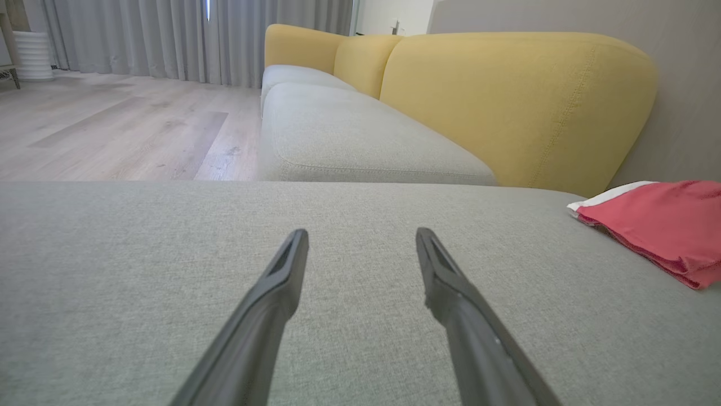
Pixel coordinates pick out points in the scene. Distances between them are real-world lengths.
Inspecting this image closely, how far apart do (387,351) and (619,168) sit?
36.22 inches

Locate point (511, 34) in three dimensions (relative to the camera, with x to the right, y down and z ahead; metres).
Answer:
(0.434, -0.526, 0.779)

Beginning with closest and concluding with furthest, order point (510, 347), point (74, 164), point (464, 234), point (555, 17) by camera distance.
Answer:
point (510, 347) → point (464, 234) → point (555, 17) → point (74, 164)

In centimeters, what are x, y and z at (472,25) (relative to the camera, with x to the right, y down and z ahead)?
(53.2, -91.4, 129.6)

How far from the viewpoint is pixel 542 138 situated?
639 millimetres

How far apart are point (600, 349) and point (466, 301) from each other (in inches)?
7.55

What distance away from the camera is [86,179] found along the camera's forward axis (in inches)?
37.38

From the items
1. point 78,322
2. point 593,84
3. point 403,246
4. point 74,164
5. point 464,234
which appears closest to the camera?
point 78,322

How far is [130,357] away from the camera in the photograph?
13.1 cm

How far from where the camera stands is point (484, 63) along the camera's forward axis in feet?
2.64

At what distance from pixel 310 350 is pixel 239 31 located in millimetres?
3628

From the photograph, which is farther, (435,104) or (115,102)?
(115,102)

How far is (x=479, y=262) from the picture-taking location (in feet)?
0.80

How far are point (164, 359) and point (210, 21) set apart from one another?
143.41 inches

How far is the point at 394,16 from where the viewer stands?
81.00 inches

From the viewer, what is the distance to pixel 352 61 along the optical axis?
1.95 meters

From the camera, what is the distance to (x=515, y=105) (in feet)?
2.29

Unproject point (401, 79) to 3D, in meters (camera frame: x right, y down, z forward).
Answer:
(0.191, -0.646, 1.302)

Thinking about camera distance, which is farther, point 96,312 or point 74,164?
point 74,164

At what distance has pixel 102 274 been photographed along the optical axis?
0.17 meters

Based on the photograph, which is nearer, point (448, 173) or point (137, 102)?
point (448, 173)

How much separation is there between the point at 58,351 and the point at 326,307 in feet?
0.45

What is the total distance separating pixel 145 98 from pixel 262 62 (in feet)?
4.74
